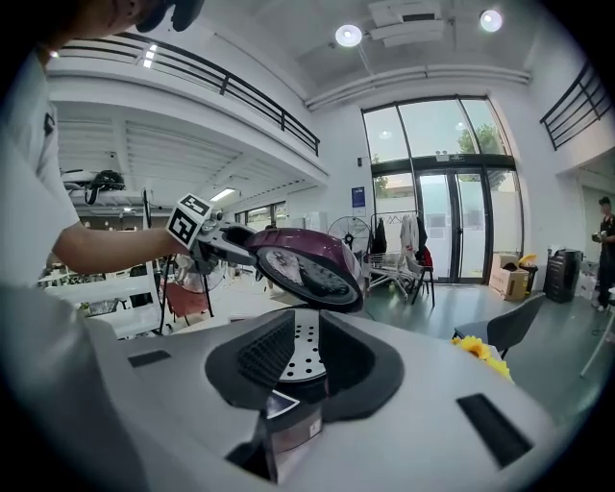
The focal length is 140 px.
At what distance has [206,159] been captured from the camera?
86.50 inches

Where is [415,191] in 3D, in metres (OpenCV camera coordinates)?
(2.295, -1.068, 2.623)

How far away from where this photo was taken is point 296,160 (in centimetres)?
247.2

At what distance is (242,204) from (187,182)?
2.47 meters

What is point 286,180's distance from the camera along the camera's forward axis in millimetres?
3744

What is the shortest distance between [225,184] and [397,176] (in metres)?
4.32

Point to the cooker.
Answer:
[289,424]

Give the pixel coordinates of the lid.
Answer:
(307, 264)

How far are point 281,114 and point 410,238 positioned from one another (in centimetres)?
352.4

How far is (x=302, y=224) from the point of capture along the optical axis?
3.48 metres

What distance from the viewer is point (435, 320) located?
145.2 cm

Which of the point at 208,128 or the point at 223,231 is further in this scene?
the point at 208,128

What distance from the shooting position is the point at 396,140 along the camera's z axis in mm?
2708

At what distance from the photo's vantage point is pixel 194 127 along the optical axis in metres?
1.09

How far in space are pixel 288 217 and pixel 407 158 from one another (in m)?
3.38

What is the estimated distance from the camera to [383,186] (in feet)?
9.84

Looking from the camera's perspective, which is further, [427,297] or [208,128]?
[427,297]

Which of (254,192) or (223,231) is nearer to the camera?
(223,231)

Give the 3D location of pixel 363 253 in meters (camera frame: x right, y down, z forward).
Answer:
(1.219, 0.258, 3.092)
